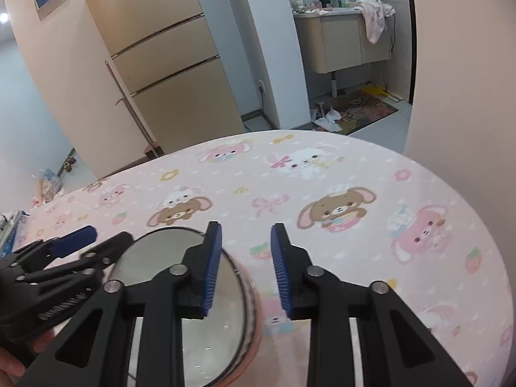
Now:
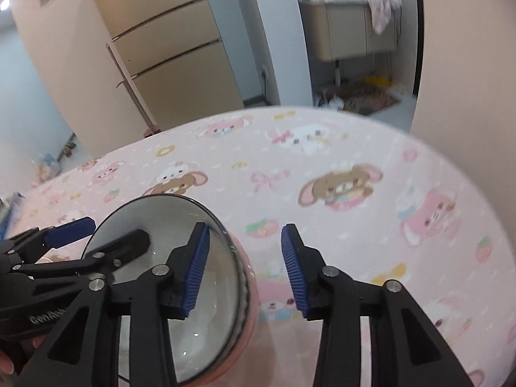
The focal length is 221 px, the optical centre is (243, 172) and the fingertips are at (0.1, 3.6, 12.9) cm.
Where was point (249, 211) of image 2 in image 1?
[252, 234]
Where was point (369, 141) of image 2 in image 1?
[364, 163]
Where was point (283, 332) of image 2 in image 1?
[286, 343]
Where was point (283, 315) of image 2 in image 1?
[285, 328]
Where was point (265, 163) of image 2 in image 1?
[265, 187]
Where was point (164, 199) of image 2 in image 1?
[179, 232]
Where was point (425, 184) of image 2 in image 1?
[417, 203]
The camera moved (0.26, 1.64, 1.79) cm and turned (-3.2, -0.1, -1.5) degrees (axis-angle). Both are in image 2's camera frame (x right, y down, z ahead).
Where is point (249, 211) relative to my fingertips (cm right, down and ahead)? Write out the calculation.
In image 1: (252, 234)
Lens distortion: too large to triangulate
Depth by eye ≈ 22.4 cm
Right of the camera = (x - centre x) · depth / focal length = (249 - 243) · 22.4 / 221 = 0.6 cm
Down from the camera = (y - centre y) · depth / focal length = (211 - 172) · 22.4 / 221 = 4.0 cm
Offset = (right, down, depth) - fingertips = (0.6, 4.0, 22.4) - (0.1, 3.6, 12.9) = (0.5, 0.4, 9.5) cm
Between the fingers? no
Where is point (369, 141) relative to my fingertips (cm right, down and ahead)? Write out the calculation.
In image 1: (364, 163)
Lens distortion: too large to triangulate
Depth by eye ≈ 24.4 cm
Right of the camera ≈ 16.0 cm
Down from the camera ≈ -3.8 cm
Offset = (right, down, depth) - fingertips = (16.0, -3.8, 24.4) - (0.1, 3.6, 12.9) = (15.9, -7.4, 11.5) cm
Between the fingers? no
